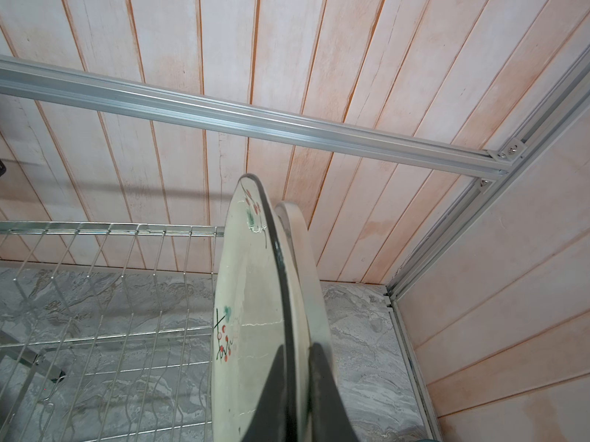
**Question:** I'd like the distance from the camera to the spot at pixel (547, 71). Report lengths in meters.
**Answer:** 0.330 m.

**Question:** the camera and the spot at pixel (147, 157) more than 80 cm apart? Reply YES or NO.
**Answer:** NO.

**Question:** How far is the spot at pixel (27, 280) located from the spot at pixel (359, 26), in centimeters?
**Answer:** 71.8 cm.

